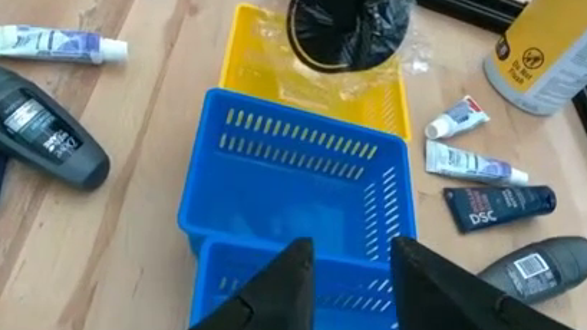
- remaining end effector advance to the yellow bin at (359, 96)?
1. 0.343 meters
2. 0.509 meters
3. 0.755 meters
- 1. 0.343 meters
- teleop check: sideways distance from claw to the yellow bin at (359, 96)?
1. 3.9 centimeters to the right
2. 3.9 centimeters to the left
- 1. 3.9 centimeters to the right
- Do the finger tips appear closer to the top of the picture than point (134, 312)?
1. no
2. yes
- 2. yes
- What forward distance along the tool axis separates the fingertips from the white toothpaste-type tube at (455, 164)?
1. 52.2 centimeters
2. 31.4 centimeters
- 2. 31.4 centimeters
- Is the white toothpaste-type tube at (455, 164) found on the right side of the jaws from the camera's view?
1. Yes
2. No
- 1. Yes
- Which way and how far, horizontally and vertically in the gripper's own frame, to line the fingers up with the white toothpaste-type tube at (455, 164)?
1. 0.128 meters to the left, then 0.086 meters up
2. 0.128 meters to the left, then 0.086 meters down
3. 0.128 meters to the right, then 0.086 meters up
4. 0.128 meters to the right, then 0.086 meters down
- 4. 0.128 meters to the right, then 0.086 meters down
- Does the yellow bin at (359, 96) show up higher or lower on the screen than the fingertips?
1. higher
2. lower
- 1. higher
